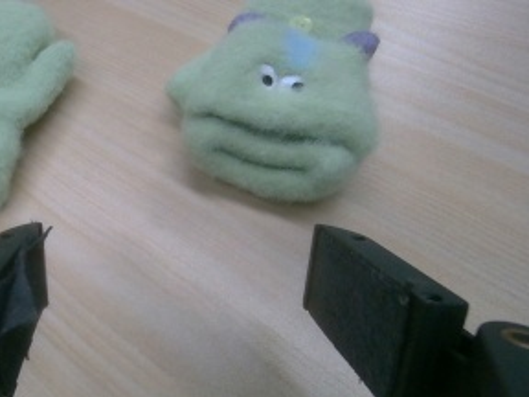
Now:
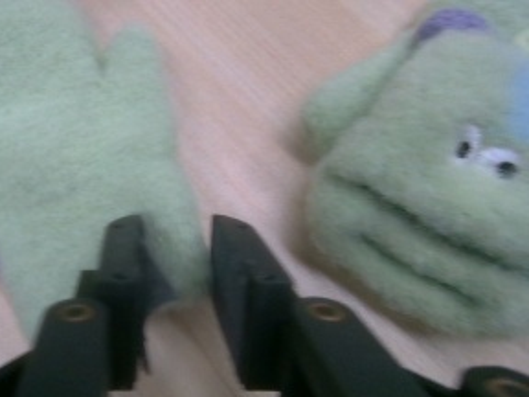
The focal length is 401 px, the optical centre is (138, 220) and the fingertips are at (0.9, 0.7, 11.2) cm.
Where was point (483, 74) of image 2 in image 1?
[263, 36]
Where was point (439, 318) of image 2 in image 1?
[290, 189]
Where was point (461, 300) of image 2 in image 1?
[298, 172]
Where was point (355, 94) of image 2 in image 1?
[198, 72]
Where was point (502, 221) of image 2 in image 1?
[299, 110]
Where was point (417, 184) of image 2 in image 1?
[241, 102]
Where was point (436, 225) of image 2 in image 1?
[261, 124]
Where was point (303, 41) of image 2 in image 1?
[164, 58]
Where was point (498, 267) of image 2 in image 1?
[308, 140]
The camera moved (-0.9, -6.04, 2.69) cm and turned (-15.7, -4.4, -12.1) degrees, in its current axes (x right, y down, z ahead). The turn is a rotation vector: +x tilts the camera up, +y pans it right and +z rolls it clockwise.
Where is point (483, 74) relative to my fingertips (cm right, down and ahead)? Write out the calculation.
Match in image 1: (263, 36)
Lens distortion: small
Corrected for the turn = (263, 36) rotated by (15.7, 4.4, 12.1) degrees = (382, -86)
Parallax in y = -86 − 74 = -160 px
Pixels from centre = -86 − 220 = -306 px
Depth = (focal length × move down − pixels from centre × move ahead) / parallax = (401 × (-6.04) − (-306) × 2.69) / (-160) = (-2422.04 − (-823.14)) / (-160) = -1598.9 / (-160) = 10.0 cm
Right of the camera = (x − centre x) × depth / focal length = (483 − 138) × 10.0 / 401 = 8.6 cm
Down from the camera = (y − centre y) × depth / focal length = (74 − 220) × 10.0 / 401 = -3.6 cm
Offset = (right, down, depth) − fingertips = (8.6, -3.6, 10.0) − (0.9, 0.7, 11.2) = (7.7, -4.3, -1.2) cm
Between the fingers? no
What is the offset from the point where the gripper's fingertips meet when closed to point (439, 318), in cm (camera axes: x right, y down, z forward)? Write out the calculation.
Match in image 1: (290, 189)
Lens distortion: small
Corrected for the turn = (290, 189) rotated by (15.7, 4.4, 12.1) degrees = (351, 111)
Parallax in y = 111 − 318 = -207 px
Pixels from centre = 111 − 220 = -109 px
Depth = (focal length × move down − pixels from centre × move ahead) / parallax = (401 × (-6.04) − (-109) × 2.69) / (-207) = (-2422.04 − (-293.21)) / (-207) = -2128.83 / (-207) = 10.3 cm
Right of the camera = (x − centre x) × depth / focal length = (439 − 138) × 10.3 / 401 = 7.7 cm
Down from the camera = (y − centre y) × depth / focal length = (318 − 220) × 10.3 / 401 = 2.5 cm
Offset = (right, down, depth) − fingertips = (7.7, 2.5, 10.3) − (0.9, 0.7, 11.2) = (6.8, 1.8, -0.9) cm
Between the fingers? no
